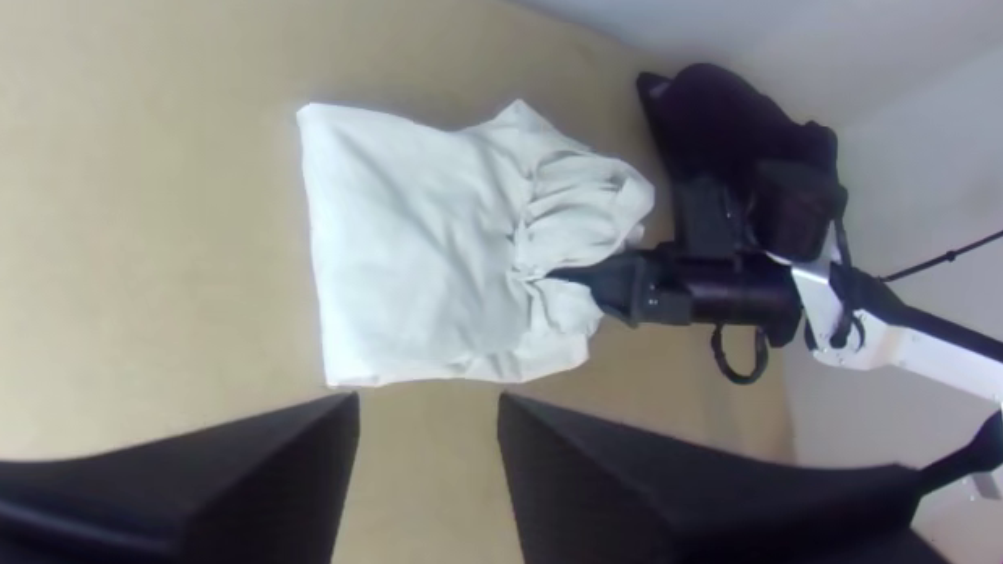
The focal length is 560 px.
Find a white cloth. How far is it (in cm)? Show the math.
Location: (451, 211)
Edge pixels: (475, 127), (479, 379)
Apparent span = √((479 - 475)² + (379 - 127)²) = 252 px
True span ≈ 18.3 cm
Distance = focal length · true span / apparent span = 560 · 18.3 / 252 = 40.7 cm
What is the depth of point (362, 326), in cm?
32.8
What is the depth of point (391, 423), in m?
0.337
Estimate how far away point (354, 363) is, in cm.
32.2
